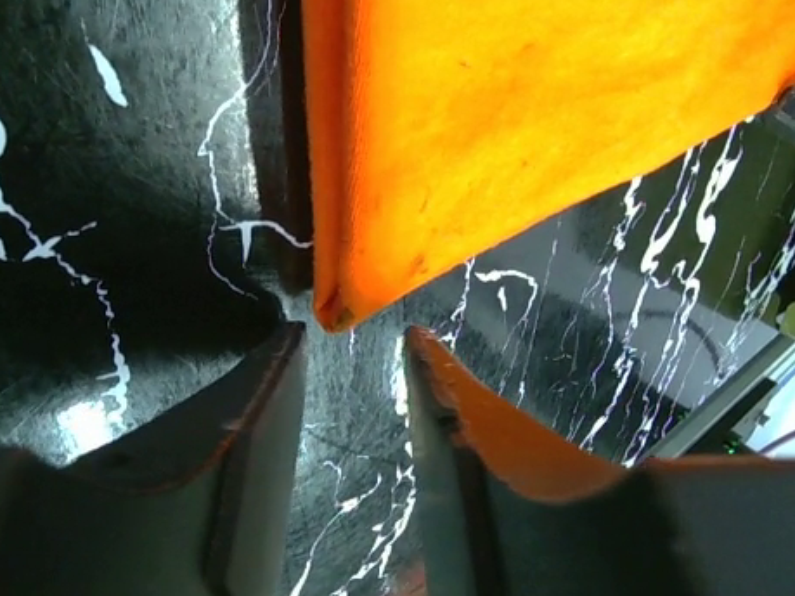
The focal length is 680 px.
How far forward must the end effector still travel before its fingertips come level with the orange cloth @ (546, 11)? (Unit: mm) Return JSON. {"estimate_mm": 48}
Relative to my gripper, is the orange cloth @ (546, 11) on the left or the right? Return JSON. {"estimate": "right"}
